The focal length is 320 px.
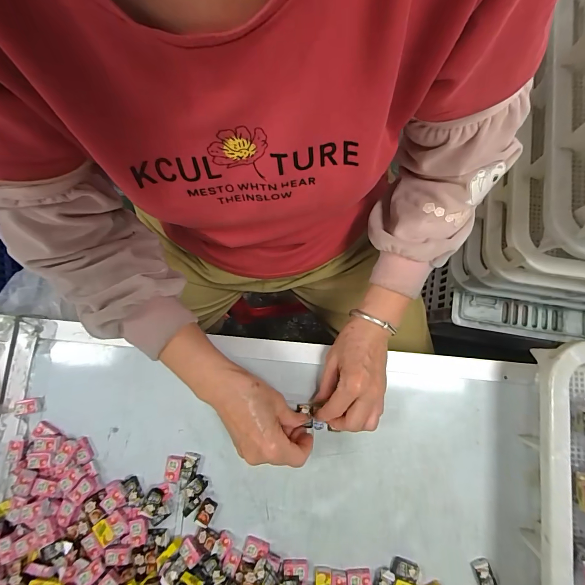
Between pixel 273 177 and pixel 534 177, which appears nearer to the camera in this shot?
pixel 273 177

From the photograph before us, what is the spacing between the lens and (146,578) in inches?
14.33

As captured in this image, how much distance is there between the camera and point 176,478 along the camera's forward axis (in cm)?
38.1

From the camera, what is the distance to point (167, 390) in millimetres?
407

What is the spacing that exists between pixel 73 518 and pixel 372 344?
15.23 inches

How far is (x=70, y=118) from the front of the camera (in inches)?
7.40

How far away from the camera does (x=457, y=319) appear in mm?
615

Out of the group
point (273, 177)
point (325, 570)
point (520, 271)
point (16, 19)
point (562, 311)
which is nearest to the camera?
point (16, 19)

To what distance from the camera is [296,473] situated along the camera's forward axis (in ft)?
1.244

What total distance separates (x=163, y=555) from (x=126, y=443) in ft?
0.416

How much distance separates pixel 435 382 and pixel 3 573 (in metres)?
0.522

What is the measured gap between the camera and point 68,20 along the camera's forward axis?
6.03 inches

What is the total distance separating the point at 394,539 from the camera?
0.361 meters

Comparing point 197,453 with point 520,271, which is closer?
point 197,453

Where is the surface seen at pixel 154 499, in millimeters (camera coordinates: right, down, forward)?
(-153, 230, 367)

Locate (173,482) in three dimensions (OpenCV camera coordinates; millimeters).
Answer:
(-137, 220, 382)

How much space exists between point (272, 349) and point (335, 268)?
15.0cm

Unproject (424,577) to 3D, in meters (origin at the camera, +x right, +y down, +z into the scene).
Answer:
(0.146, 0.313, 0.352)

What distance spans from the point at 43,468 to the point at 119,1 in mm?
459

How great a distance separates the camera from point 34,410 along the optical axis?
0.400 m

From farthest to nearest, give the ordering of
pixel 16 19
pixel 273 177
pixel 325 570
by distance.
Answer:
1. pixel 325 570
2. pixel 273 177
3. pixel 16 19

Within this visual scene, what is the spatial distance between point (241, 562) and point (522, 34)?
52.6cm

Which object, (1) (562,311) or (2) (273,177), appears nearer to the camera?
(2) (273,177)
